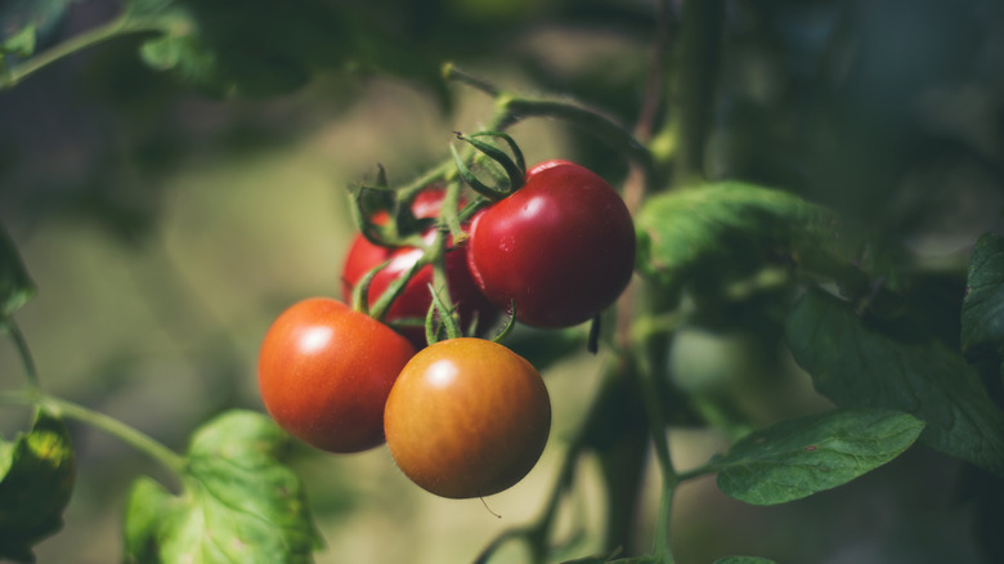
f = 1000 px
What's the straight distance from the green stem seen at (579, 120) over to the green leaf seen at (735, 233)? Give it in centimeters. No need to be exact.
The actual distance between the green stem seen at (579, 120) and the green leaf seen at (735, 233) is close to 5 centimetres.
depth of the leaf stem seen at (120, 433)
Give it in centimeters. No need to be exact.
From the lens, the leaf stem seen at (120, 433) is about 27 centimetres away.
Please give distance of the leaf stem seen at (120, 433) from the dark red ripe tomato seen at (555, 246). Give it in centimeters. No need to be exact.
The distance of the leaf stem seen at (120, 433) from the dark red ripe tomato seen at (555, 246) is about 14 centimetres.
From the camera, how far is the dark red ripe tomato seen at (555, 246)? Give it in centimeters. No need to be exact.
From the lens, the dark red ripe tomato seen at (555, 246) is about 22 centimetres away.
